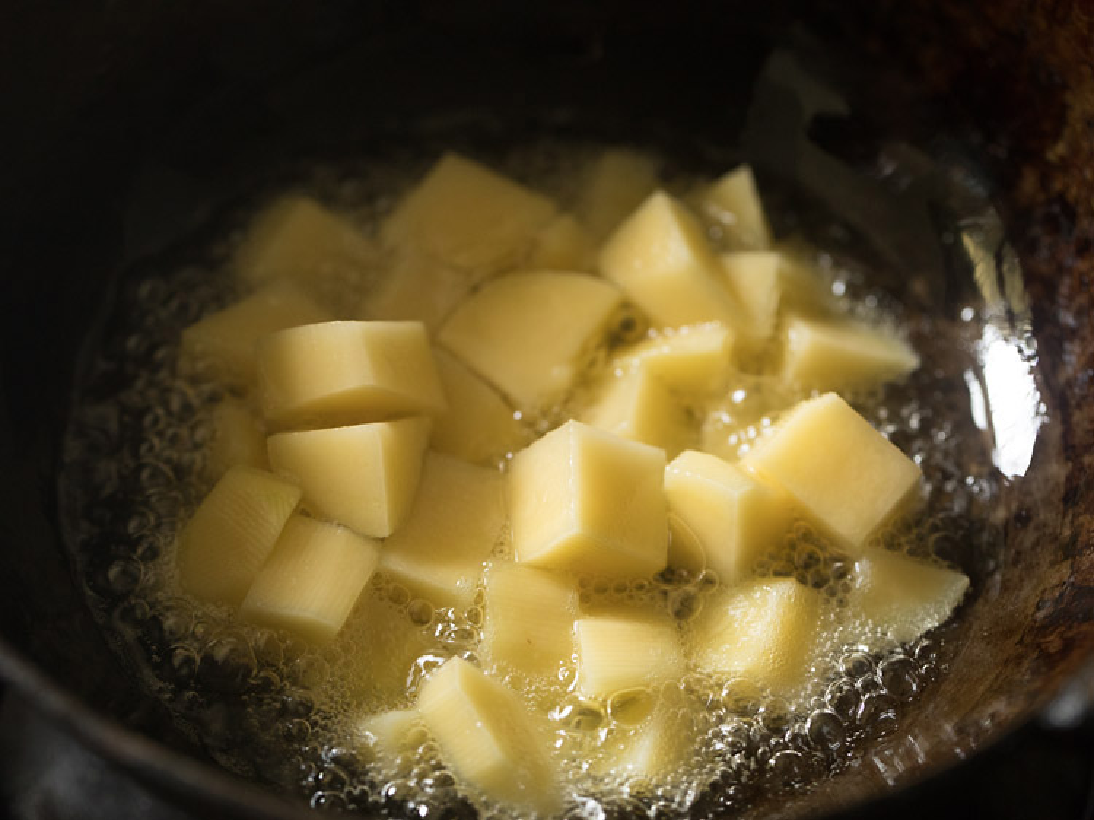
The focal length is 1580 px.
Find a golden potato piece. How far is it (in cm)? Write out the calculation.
Position in the image: (347, 374)
Edge pixels: (258, 377), (435, 369)
Size in the image = √((435 - 258)² + (377 - 369)²) = 177 px
Actual size ≈ 3.0 cm
Distance = focal length × actual size / size in the image = 1580 × 3.0 / 177 = 26.8 cm
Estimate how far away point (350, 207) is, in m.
0.317
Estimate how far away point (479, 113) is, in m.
0.327
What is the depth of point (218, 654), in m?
0.256
